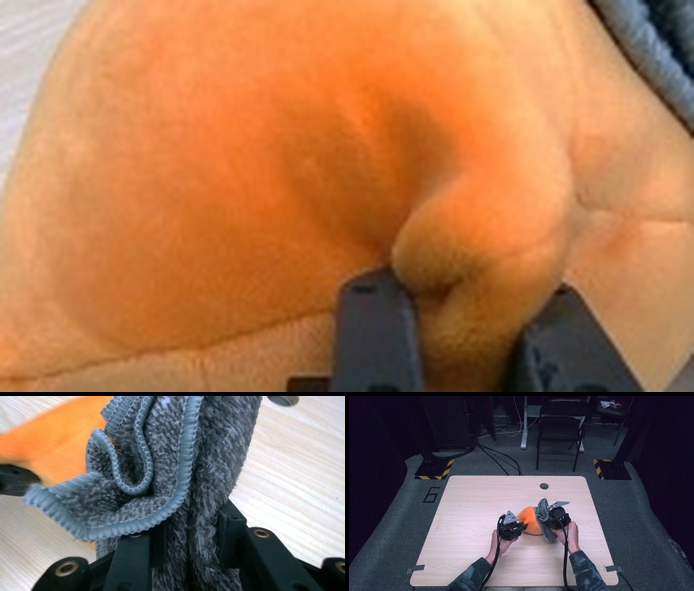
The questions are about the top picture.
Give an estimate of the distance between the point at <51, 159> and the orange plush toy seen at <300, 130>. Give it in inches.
1.5 inches
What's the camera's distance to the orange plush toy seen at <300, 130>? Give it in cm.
9.6 centimeters
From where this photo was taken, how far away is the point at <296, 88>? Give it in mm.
96 millimeters
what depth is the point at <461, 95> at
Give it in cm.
9.1 centimeters
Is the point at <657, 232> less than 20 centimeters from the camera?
yes
